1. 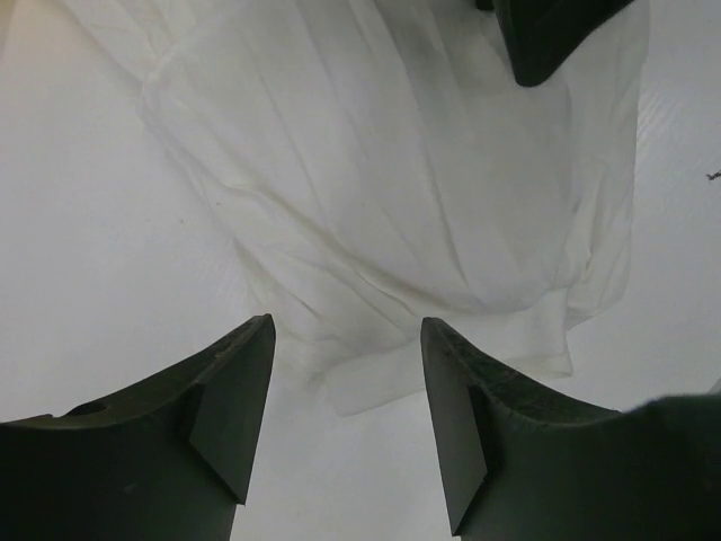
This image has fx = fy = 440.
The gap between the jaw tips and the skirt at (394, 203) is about 11.2 cm.
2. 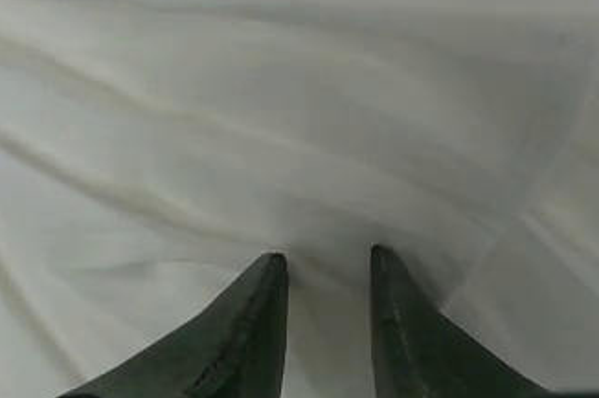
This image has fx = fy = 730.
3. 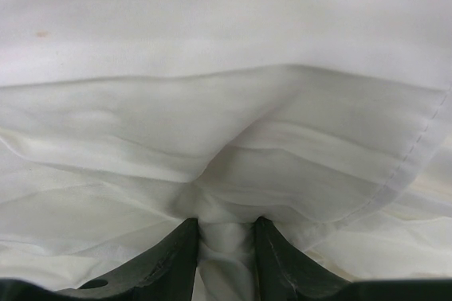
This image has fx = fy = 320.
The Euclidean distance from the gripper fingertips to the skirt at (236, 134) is 4.3 cm.
